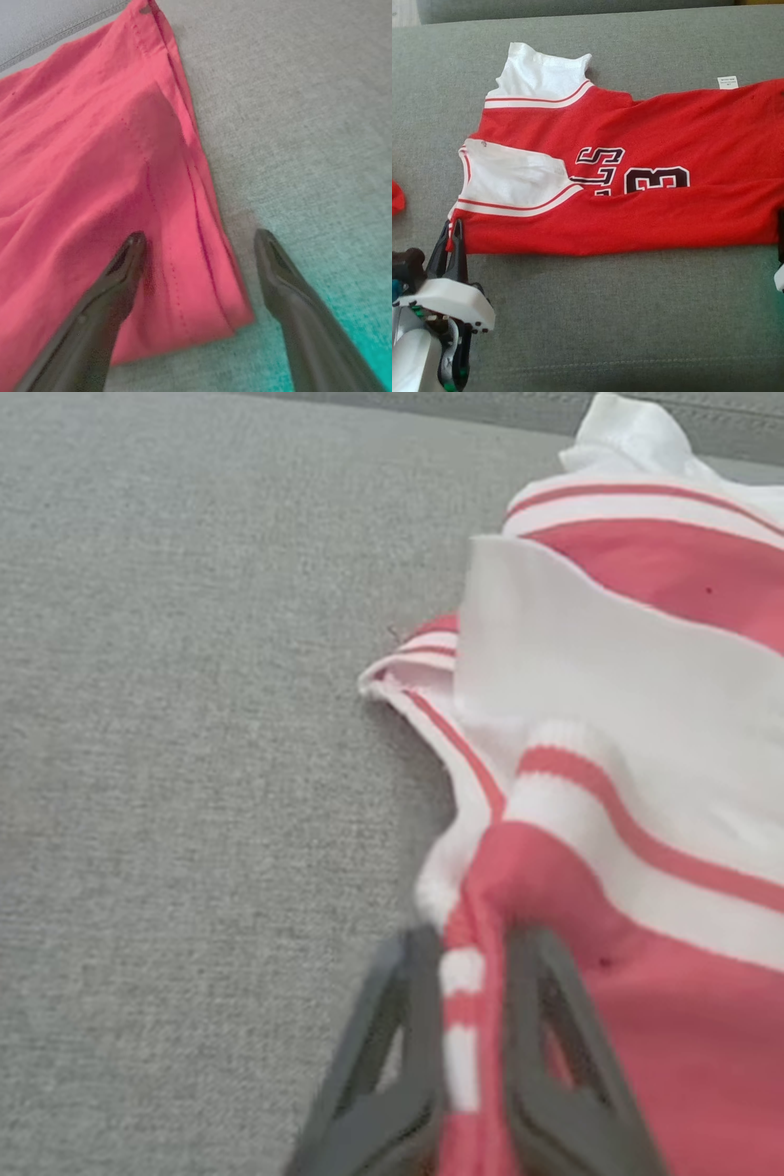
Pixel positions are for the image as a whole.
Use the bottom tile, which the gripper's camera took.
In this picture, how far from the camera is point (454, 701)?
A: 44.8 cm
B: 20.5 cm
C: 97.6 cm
B
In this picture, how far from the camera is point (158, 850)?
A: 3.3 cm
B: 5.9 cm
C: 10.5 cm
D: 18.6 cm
D
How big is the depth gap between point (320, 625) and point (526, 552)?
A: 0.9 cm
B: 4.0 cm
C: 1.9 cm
B
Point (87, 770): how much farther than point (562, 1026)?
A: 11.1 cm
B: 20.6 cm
A
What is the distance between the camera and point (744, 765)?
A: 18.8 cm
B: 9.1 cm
A
